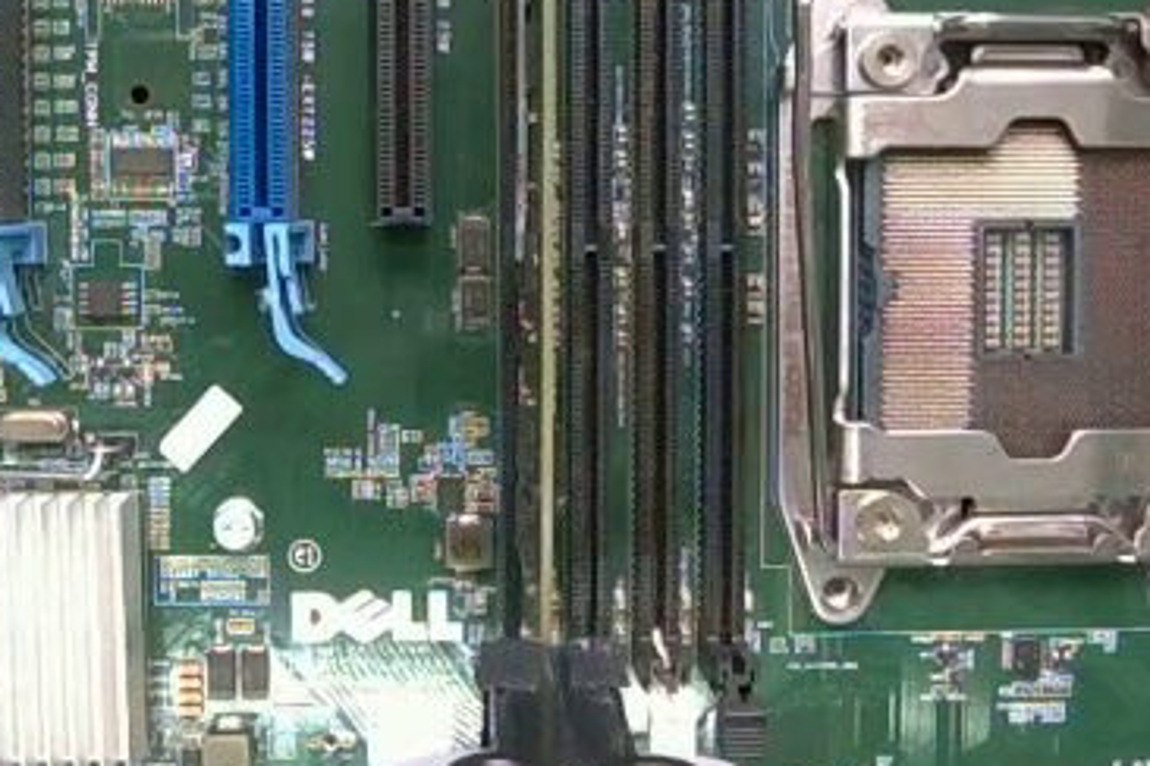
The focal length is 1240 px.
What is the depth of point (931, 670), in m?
0.192
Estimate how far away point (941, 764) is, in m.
0.193
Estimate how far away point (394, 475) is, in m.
0.189
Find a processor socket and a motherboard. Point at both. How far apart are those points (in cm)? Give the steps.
Processor socket: pixel (1022, 199), depth ≈ 18.8 cm
Motherboard: pixel (513, 67), depth ≈ 18.7 cm
Gap in the image plane ≈ 8.0 cm
Depth gap = 18.8 − 18.7 = 0.1 cm
Total distance = √(gap in the image plane² + depth gap²) = √(8.0² + 0.1²) = 8.0 cm
